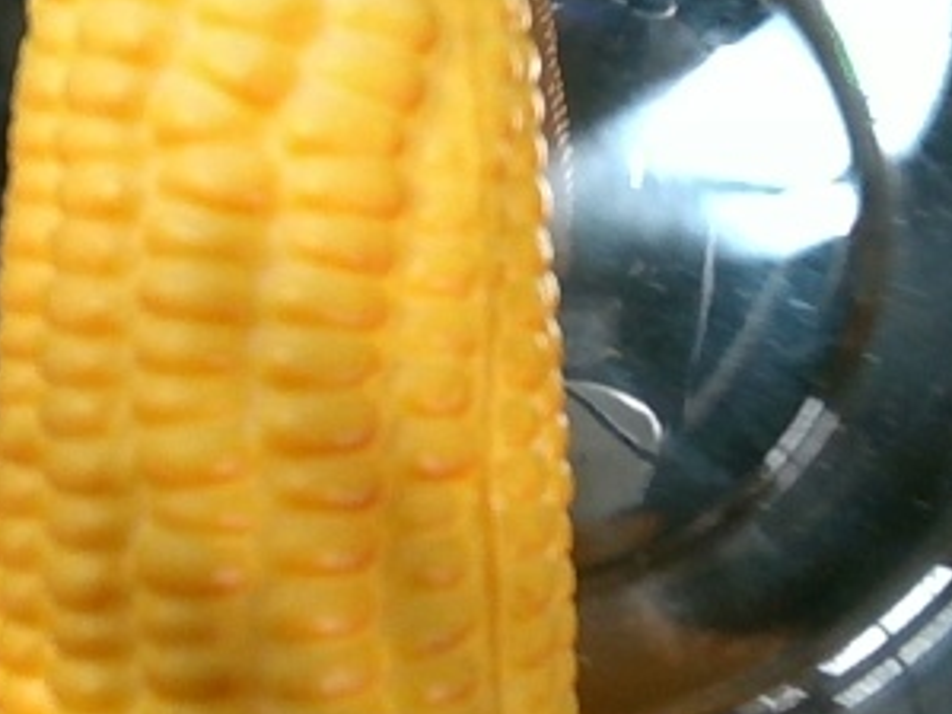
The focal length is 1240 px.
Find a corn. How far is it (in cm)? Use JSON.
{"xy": [281, 588], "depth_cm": 8.3}
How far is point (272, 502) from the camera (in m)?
0.083
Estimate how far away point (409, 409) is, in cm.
8.6
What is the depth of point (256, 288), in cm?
8.2
